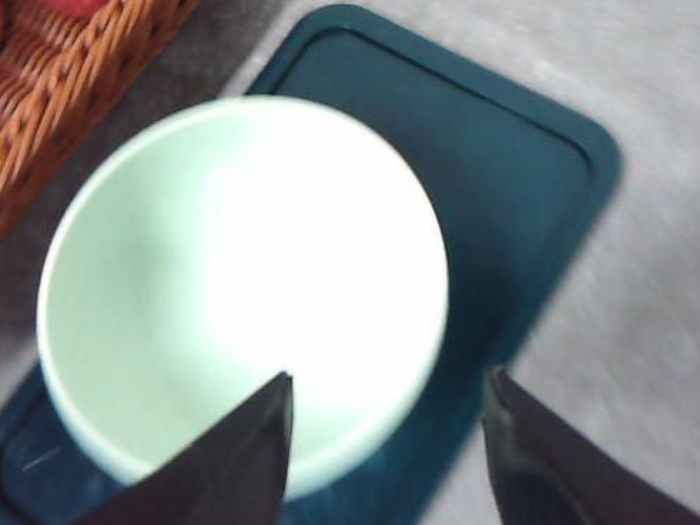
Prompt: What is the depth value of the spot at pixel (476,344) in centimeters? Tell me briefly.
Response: About 25.1 centimeters from the camera.

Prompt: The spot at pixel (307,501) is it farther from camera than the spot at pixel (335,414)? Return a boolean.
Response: true

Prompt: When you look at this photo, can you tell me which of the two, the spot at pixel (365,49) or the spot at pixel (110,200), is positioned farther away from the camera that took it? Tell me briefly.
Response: Probably the spot at pixel (365,49).

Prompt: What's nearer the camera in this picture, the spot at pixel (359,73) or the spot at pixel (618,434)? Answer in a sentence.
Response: The spot at pixel (618,434) is in front.

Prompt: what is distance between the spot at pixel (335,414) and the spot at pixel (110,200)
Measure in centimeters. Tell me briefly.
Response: Best guess: 10.7 centimeters.

